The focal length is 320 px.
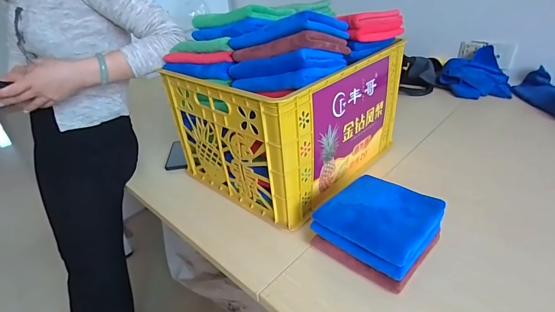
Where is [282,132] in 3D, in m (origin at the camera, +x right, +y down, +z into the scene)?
(0.009, -0.039, 0.550)

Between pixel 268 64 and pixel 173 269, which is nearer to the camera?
pixel 268 64

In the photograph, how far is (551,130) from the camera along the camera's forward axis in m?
1.037

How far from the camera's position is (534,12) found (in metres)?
1.210

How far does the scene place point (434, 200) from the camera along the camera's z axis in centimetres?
59.4

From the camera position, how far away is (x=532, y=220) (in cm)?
64.2

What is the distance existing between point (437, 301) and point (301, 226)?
0.272 metres

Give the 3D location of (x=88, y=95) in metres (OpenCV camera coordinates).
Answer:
(-0.474, -0.151, 0.812)

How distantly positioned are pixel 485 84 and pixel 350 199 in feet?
3.451

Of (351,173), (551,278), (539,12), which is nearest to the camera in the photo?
(551,278)

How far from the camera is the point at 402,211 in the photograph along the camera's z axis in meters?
0.569

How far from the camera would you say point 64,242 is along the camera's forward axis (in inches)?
44.73

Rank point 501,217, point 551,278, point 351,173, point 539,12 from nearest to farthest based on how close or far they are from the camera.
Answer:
1. point 551,278
2. point 501,217
3. point 351,173
4. point 539,12

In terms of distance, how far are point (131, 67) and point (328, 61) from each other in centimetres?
42.7

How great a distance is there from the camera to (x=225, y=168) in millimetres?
740

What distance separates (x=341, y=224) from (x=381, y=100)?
0.388 meters

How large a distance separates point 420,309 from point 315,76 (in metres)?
0.419

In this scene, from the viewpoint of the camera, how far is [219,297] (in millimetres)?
1282

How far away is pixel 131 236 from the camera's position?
76.49 inches

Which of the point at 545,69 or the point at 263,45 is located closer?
the point at 263,45

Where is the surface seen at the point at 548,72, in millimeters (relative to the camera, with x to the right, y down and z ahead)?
(1049, -324, 1254)

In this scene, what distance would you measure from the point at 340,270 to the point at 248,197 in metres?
0.269

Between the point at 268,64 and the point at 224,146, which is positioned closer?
the point at 268,64
